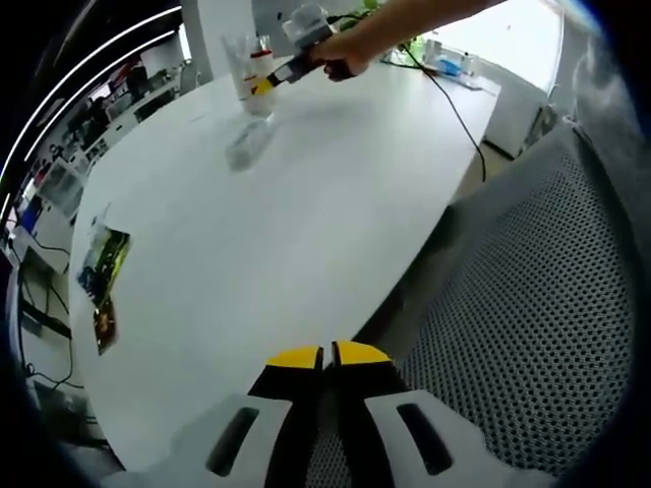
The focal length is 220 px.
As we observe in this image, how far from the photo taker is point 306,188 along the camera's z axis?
0.226 m

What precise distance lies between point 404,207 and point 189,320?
0.229 meters

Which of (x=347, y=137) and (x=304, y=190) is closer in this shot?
(x=304, y=190)

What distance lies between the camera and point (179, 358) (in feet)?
0.431

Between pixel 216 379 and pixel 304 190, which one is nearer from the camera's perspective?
pixel 216 379

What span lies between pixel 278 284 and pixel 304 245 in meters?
0.041

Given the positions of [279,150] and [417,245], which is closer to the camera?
[417,245]

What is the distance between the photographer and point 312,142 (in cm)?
27.8

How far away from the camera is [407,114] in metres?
0.338

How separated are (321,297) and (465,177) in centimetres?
24.3

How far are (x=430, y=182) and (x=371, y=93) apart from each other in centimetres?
33.5

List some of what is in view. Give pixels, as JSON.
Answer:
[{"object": "grey mesh chair", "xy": [529, 315]}]

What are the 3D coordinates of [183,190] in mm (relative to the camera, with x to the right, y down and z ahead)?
(-201, -74, 243)

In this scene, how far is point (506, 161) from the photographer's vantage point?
1.496 m

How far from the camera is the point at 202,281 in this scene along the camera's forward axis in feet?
0.560

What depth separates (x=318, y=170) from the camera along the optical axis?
24.3 cm

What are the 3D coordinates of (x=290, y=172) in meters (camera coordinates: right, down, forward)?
(-0.046, -0.085, 0.244)

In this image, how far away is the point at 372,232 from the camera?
0.192 m
